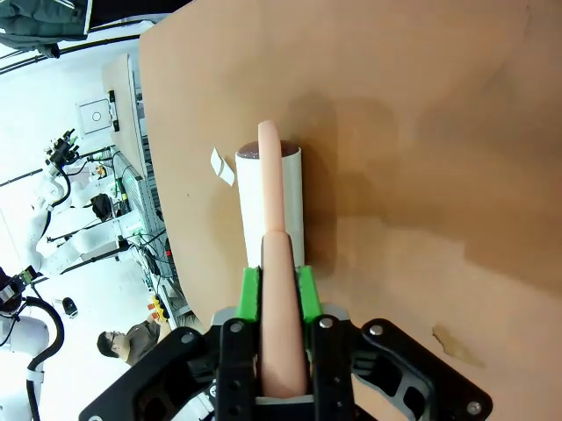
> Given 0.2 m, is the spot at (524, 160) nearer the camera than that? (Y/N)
Y.
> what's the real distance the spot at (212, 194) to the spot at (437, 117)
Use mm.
About 284 mm.
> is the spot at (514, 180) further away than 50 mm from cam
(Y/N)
Y.
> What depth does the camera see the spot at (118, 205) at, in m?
About 2.292 m.
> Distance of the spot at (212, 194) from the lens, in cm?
About 36.9 cm.
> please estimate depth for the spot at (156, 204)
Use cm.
About 154.4 cm.
